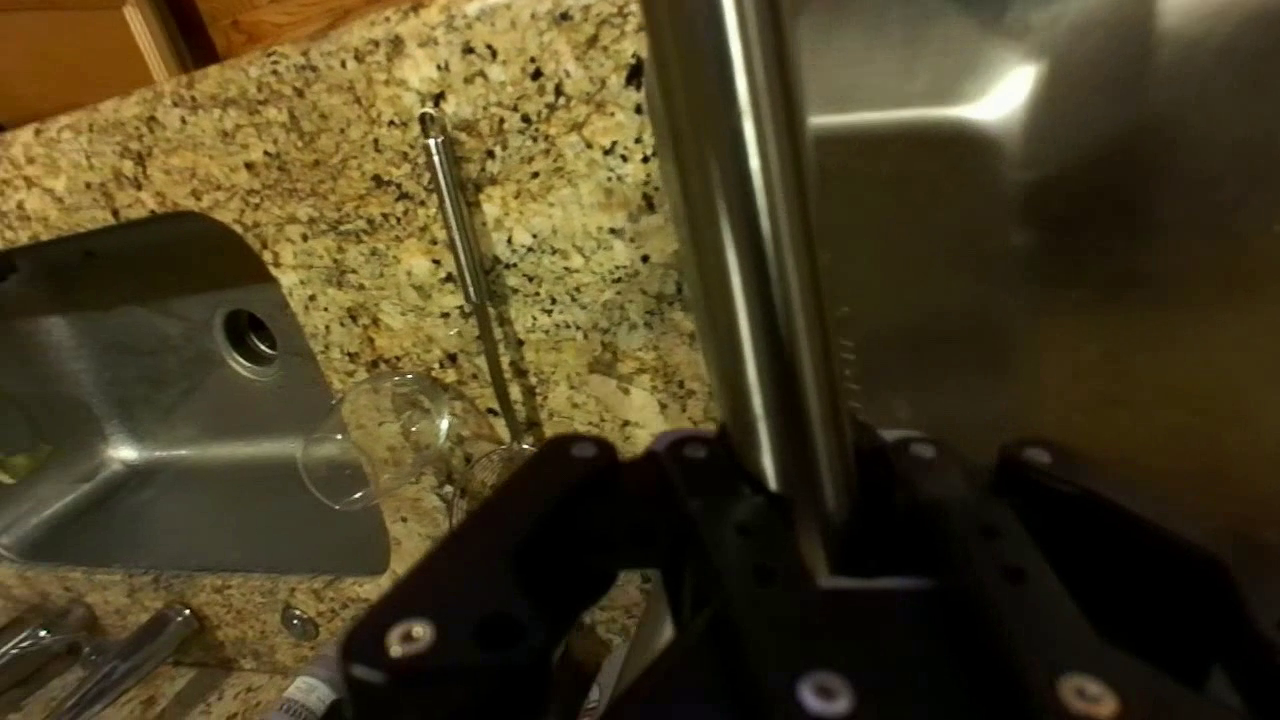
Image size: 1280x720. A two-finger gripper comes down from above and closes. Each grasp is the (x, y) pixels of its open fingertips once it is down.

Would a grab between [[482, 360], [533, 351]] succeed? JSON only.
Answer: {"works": false, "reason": "off_balance"}

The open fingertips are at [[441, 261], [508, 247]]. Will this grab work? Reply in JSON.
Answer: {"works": true}

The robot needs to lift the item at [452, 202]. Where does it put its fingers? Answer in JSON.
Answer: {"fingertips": [[450, 268], [504, 259]]}

